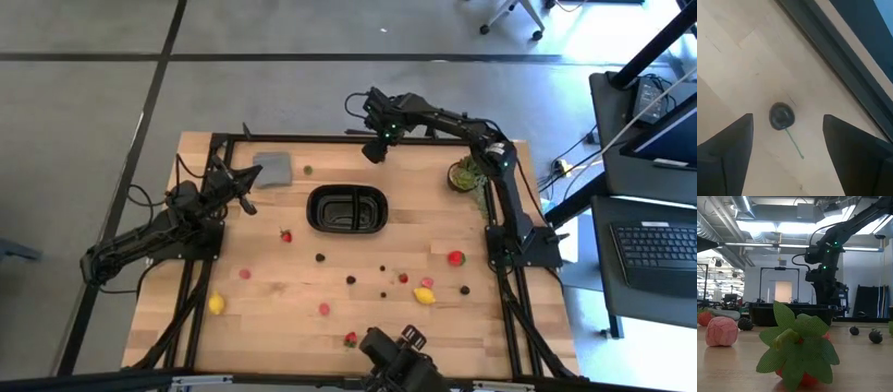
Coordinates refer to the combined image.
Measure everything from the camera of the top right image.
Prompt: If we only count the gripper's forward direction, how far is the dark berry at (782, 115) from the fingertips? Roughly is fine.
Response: 5 centimeters

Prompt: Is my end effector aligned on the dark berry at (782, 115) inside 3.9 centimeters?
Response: yes

